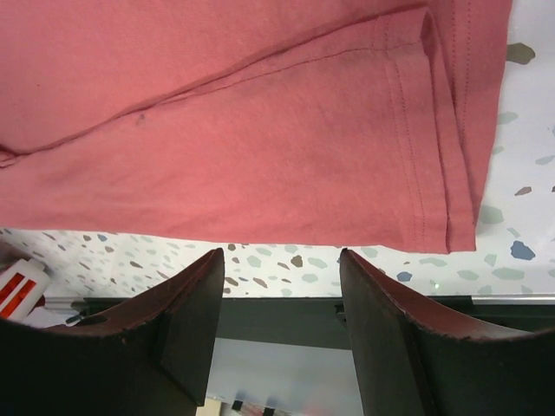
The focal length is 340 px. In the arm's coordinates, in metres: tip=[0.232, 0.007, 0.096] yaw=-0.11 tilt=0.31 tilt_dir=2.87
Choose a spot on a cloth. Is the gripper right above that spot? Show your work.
Cloth: pixel (326, 121)
Where the gripper would land: (326, 140)
Offset right in the picture ≈ -0.001 m
Offset up in the picture ≈ 0.014 m
Picture right, in the arm's axes = (cos(yaw), sin(yaw)) = (cos(-0.11), sin(-0.11)) = (0.994, -0.110)
Picture up, in the arm's axes = (-sin(yaw), cos(yaw)) = (0.110, 0.994)
Move = offset right * picture right + offset up * picture up = -0.001 * (0.994, -0.110) + 0.014 * (0.110, 0.994) = (0.001, 0.014) m
Goal = tip + move = (0.232, 0.007) + (0.001, 0.014) = (0.233, 0.021) m
Distance to move = sqrt(0.001^2 + 0.014^2) = 0.014 m
Lined up (within 0.02 m)? 0.014 < 0.02, so yes
